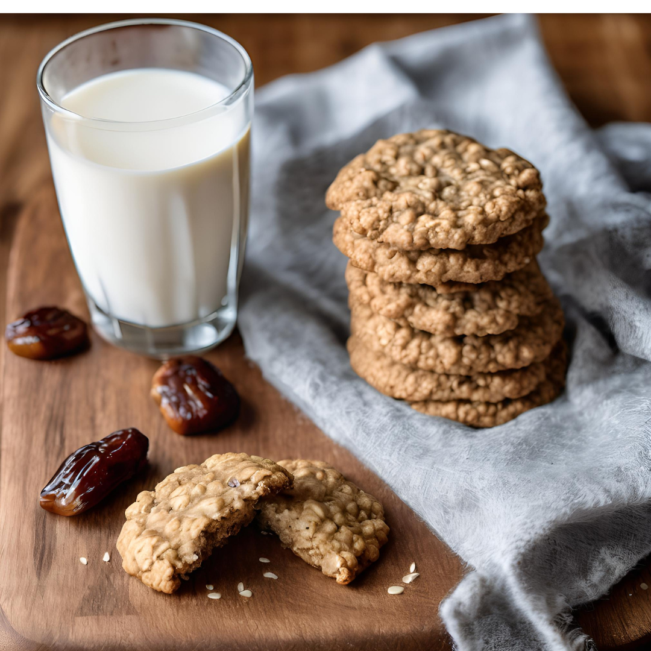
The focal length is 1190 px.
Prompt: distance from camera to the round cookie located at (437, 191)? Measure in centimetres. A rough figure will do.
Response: 39 cm

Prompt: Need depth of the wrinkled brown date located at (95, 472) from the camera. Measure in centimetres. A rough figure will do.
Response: 39 cm

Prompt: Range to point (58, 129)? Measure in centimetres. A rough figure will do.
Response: 40 cm

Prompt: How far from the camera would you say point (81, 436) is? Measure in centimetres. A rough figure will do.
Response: 42 cm

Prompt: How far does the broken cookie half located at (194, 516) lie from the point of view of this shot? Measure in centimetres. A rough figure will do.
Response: 36 cm

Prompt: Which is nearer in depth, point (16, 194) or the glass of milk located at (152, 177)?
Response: The glass of milk located at (152, 177)

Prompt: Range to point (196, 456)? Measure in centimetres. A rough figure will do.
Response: 41 cm

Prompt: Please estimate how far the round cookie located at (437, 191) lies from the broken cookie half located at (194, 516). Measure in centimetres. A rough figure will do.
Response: 13 cm

